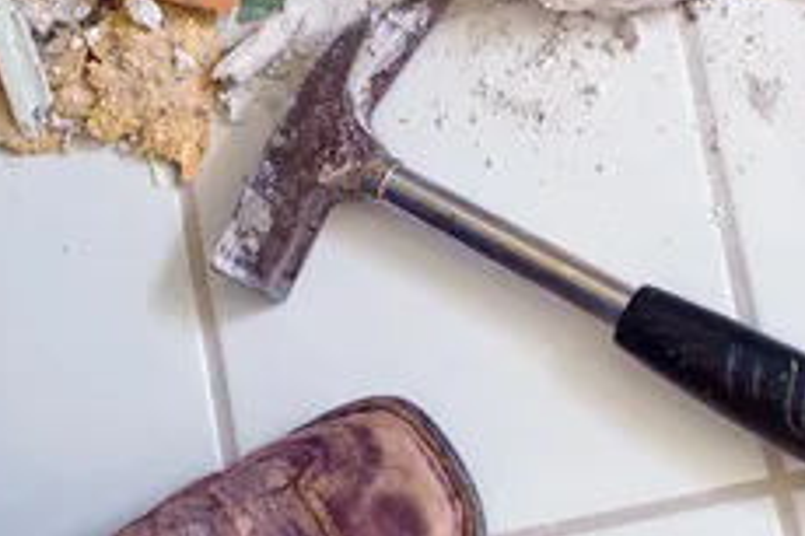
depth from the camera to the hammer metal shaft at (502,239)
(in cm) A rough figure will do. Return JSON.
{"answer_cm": 94}
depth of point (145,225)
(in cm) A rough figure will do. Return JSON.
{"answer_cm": 99}
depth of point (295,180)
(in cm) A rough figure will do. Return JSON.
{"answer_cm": 97}
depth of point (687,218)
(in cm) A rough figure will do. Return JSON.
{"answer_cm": 96}
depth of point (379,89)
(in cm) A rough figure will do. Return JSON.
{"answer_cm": 97}
